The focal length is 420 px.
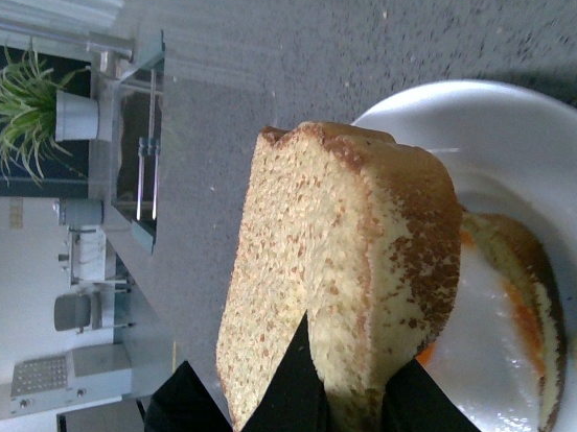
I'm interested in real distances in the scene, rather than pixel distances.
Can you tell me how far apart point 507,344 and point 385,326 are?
0.319ft

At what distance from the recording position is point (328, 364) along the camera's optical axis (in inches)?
2.76

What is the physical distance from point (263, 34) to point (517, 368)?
32.2 cm

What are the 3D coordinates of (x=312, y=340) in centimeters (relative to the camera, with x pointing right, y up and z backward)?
(0.4, -2.3, -7.6)

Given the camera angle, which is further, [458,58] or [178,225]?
[178,225]

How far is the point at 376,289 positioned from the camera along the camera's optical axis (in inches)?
2.62

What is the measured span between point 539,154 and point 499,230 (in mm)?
29

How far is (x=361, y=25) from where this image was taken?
9.69 inches

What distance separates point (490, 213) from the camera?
15.8cm

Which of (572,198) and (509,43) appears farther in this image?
(509,43)

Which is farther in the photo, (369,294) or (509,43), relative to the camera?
(509,43)

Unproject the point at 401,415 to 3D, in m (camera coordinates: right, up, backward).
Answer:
(0.017, -0.031, -0.063)

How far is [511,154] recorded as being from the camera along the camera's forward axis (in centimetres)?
14.3

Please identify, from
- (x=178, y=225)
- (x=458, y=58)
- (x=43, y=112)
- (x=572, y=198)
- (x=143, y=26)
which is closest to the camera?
(x=572, y=198)

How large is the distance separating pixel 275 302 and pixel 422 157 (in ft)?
0.226

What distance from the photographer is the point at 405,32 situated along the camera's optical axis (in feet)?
0.704

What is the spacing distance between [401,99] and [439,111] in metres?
0.020

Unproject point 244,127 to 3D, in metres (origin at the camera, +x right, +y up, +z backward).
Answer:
(-0.042, 0.084, -0.398)

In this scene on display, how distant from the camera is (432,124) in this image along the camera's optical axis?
16.5 cm

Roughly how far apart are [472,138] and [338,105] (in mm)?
126

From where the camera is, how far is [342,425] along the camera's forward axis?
6.9 cm

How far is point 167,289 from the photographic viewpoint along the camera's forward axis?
661mm

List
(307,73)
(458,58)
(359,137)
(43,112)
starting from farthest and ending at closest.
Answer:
1. (43,112)
2. (307,73)
3. (458,58)
4. (359,137)
